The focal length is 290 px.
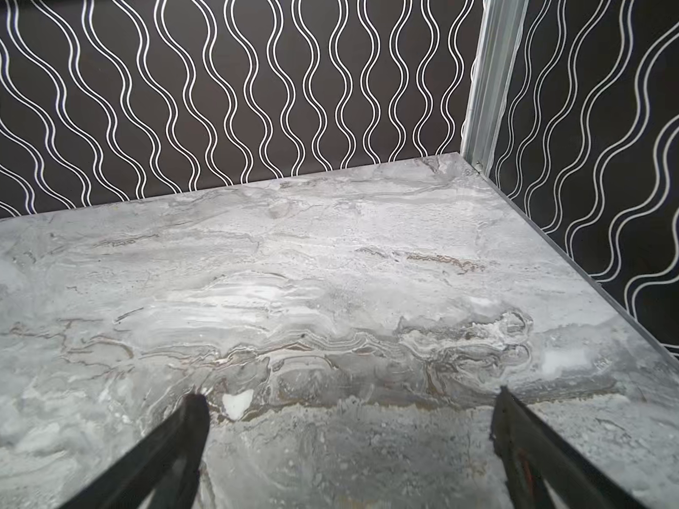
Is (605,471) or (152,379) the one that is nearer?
(605,471)

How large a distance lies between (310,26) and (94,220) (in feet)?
1.217

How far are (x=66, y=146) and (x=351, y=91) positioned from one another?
408 mm

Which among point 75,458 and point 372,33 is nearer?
point 75,458

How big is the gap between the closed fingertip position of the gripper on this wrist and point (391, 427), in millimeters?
106

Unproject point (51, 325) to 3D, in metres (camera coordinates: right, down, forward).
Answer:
(-0.258, 0.060, 0.273)

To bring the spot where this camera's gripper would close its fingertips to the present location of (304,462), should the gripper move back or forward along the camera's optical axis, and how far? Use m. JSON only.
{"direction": "forward", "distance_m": 0.079}

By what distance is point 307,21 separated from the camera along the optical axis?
0.356 meters

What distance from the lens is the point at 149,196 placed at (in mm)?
469

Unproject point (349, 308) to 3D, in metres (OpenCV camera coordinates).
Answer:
(0.009, 0.044, 0.251)

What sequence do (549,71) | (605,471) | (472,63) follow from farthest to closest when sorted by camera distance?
(472,63)
(549,71)
(605,471)

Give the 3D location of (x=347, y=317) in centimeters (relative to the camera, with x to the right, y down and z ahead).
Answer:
(0.8, 5.0, 24.4)

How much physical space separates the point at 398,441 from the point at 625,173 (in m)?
0.292

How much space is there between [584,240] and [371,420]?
0.291 meters

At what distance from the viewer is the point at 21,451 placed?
7.80 inches

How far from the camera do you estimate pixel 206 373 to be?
22.3cm

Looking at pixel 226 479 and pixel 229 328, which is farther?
pixel 229 328

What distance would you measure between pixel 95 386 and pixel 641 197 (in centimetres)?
46.5

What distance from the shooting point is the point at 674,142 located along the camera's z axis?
0.667 ft

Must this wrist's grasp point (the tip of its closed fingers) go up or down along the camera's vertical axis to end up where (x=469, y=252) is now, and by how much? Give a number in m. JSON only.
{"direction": "up", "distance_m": 0.051}

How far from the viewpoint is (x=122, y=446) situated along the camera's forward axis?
0.193 meters

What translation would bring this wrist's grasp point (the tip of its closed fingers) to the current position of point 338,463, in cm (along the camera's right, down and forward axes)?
(-0.4, 6.8, 7.6)

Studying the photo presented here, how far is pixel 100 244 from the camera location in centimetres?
35.9

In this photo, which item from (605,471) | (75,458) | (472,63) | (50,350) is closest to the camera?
(605,471)

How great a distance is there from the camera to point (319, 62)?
381 mm

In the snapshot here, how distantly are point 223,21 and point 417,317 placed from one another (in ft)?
1.296

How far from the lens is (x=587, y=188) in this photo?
0.284 meters
